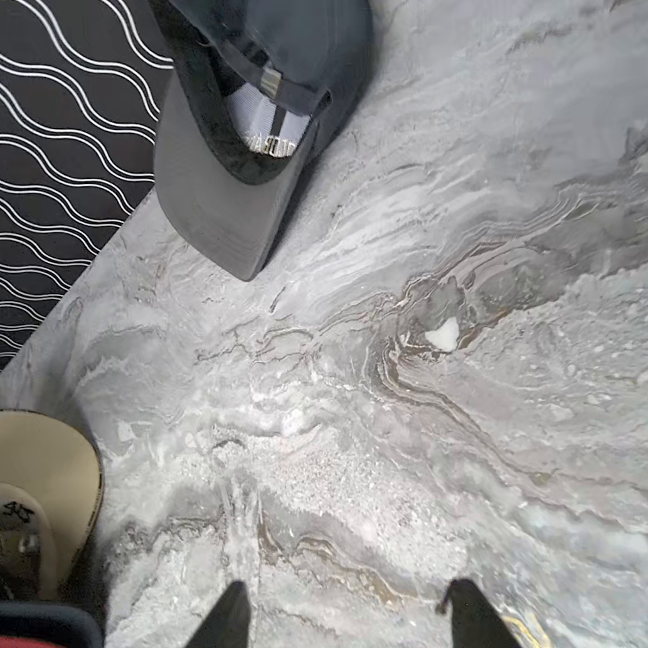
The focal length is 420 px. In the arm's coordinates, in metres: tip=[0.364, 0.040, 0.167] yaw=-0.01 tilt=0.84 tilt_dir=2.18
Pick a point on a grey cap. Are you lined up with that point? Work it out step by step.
Grey cap: pixel (290, 45)
Going straight down, the gripper lands at: (513, 518)
Error right in the image: about -0.131 m
Error up in the image: about 0.307 m
Image right, in the arm's axes = (cos(yaw), sin(yaw)) = (cos(-0.01), sin(-0.01)) = (1.000, -0.010)
Image up, in the arm's axes = (-sin(yaw), cos(yaw)) = (0.010, 1.000)
Move = error right * image right + error up * image up = -0.131 * (1.000, -0.010) + 0.307 * (0.010, 1.000) = (-0.128, 0.308) m
New position = tip + move = (0.364, 0.040) + (-0.128, 0.308) = (0.236, 0.348) m
Length of the move = sqrt((-0.128)^2 + 0.308^2) = 0.334 m
Lined up (within 0.02 m)? 0.334 >= 0.02, so no
